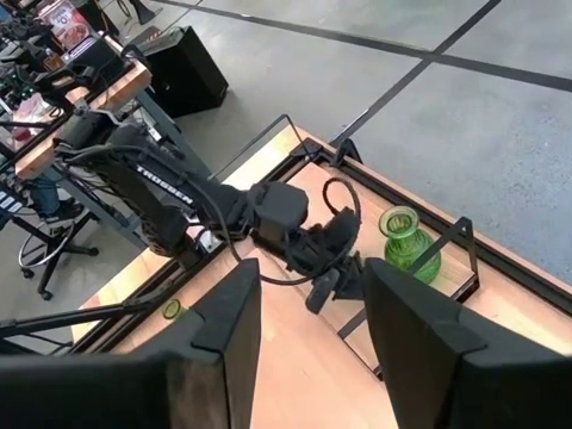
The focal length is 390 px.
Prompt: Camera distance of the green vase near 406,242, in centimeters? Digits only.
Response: 49

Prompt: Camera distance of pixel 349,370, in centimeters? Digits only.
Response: 59

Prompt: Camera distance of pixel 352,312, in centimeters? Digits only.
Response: 60

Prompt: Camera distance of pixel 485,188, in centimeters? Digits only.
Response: 165

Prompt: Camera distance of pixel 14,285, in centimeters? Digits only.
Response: 269

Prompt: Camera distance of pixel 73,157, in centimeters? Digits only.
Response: 53

